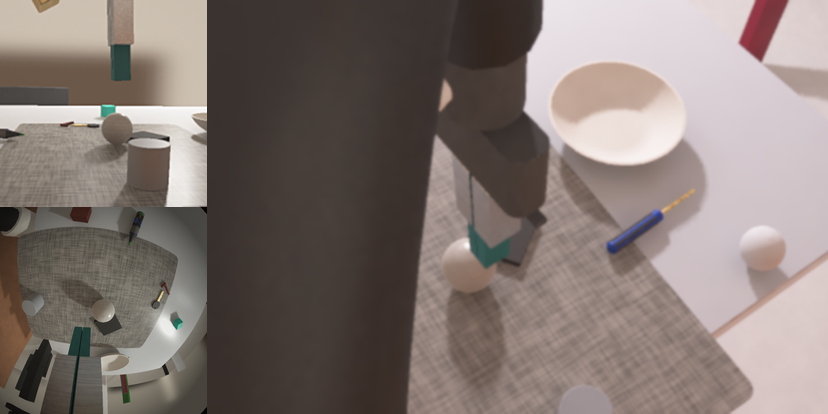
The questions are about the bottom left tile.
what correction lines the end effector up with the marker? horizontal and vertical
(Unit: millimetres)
right: 97 millimetres, then up: 183 millimetres
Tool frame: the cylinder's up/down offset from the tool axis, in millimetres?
up: 20 millimetres
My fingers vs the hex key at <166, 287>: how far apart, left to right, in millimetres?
right: 205 millimetres
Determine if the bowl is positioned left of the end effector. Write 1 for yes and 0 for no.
0
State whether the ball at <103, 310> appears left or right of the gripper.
right
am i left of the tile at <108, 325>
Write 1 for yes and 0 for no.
1
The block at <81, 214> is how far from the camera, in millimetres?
approximately 102 millimetres
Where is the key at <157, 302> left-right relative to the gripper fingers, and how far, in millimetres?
right: 188 millimetres
